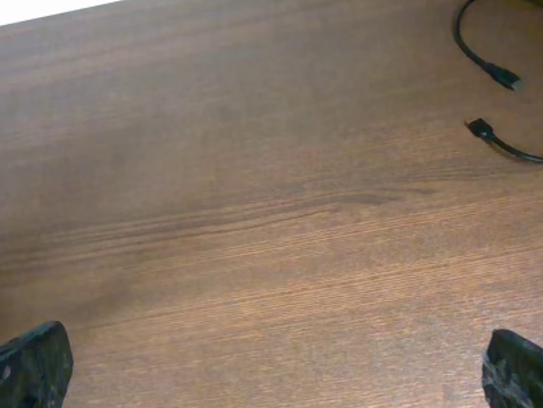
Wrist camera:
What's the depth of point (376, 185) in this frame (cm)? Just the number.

43.2

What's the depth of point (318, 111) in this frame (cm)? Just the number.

48.8

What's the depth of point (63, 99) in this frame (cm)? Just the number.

55.0

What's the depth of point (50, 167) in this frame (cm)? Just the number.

49.7

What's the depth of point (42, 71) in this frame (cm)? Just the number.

58.1

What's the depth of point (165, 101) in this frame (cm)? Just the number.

52.6

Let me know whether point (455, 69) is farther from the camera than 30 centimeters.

Yes

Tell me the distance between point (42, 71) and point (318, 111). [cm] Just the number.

38.4

